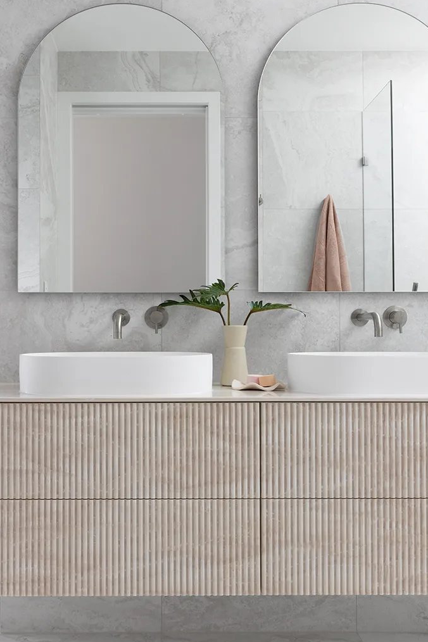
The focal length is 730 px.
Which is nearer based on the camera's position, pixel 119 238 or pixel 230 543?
pixel 230 543

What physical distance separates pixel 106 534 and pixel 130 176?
1.10 m

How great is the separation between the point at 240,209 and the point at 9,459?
106cm

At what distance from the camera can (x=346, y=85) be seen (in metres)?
2.33

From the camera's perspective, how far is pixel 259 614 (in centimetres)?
231

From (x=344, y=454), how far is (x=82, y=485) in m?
0.67

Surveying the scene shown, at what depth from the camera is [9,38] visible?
2293 millimetres

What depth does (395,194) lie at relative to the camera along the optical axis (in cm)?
236

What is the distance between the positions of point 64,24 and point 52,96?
0.78ft

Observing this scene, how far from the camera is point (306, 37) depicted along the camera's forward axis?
91.9 inches

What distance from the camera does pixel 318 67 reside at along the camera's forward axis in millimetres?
2337

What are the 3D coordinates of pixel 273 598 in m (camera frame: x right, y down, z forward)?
(0.18, 0.86, 2.32)

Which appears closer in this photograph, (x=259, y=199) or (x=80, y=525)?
(x=80, y=525)

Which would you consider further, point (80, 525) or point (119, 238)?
point (119, 238)

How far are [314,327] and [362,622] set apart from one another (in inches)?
36.0

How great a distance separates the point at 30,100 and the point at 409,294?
1.37 m

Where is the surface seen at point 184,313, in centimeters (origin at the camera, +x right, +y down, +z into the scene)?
(-10, -2, 235)

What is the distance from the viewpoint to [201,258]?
2340 mm

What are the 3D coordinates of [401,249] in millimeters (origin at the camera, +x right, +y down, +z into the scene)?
(598, -230, 2368)

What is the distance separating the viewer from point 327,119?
234 cm

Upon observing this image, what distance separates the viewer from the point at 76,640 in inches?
86.4
